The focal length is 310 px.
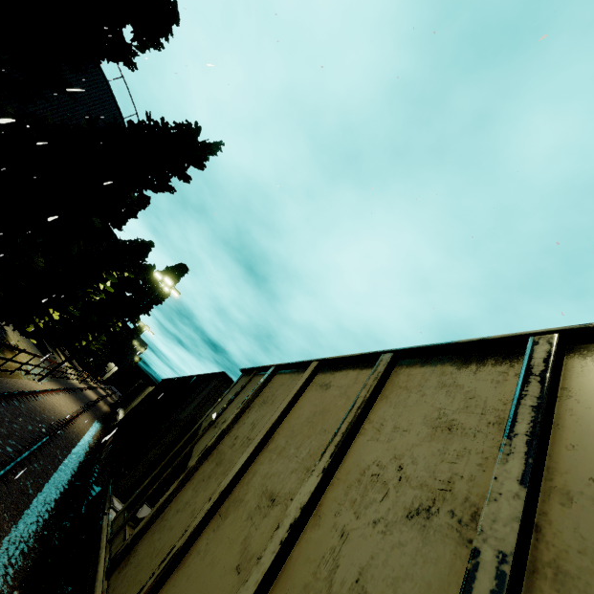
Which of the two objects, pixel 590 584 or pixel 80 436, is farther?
pixel 80 436

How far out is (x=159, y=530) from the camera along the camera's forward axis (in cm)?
315

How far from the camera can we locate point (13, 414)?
1034 centimetres

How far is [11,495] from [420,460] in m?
8.85

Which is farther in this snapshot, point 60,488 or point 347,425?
point 60,488

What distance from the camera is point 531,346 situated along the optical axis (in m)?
1.68

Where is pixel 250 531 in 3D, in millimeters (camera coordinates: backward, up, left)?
(-2189, -1677, 336)

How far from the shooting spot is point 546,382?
4.80ft

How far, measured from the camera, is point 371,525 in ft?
5.21

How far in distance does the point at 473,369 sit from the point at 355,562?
1259mm

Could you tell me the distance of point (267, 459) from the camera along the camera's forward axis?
9.17 ft

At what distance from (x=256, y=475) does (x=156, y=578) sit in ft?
3.32

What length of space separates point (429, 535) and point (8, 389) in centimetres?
1632

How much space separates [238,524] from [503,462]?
1.97 metres

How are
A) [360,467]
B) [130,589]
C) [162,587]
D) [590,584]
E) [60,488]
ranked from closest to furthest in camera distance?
[590,584] → [360,467] → [162,587] → [130,589] → [60,488]

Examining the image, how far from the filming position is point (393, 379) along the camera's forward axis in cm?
244

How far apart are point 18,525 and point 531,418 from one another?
8818mm

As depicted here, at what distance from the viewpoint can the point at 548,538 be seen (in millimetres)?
1094

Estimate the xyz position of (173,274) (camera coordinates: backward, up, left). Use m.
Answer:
(-42.01, 3.06, 17.04)

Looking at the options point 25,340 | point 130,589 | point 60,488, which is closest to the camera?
point 130,589

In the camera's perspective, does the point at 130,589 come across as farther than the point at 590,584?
Yes

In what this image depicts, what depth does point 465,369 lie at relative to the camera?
200 cm

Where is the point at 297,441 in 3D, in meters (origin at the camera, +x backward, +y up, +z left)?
(-2.68, -1.27, -0.01)
